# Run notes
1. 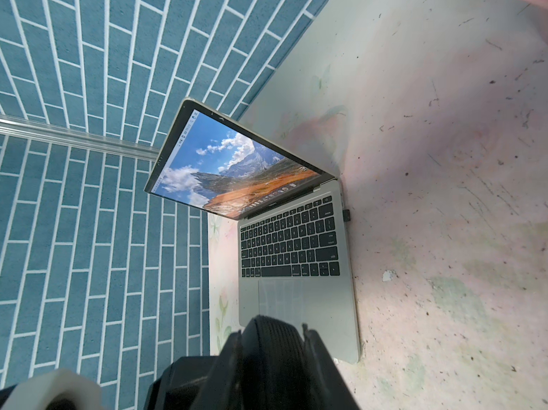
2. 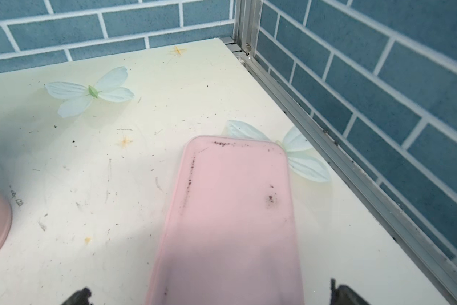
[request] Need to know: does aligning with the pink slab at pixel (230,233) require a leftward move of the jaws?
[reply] no
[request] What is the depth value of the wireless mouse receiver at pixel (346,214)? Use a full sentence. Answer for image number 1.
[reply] Relative to the camera, the wireless mouse receiver at pixel (346,214) sits at a depth of 12.3 in.
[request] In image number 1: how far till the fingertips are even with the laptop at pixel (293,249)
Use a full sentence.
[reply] Measured along the approach axis, the fingertips are short of the laptop at pixel (293,249) by 10.2 in.
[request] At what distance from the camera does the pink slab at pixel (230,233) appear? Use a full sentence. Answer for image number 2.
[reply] The pink slab at pixel (230,233) appears at a camera distance of 6.5 in.
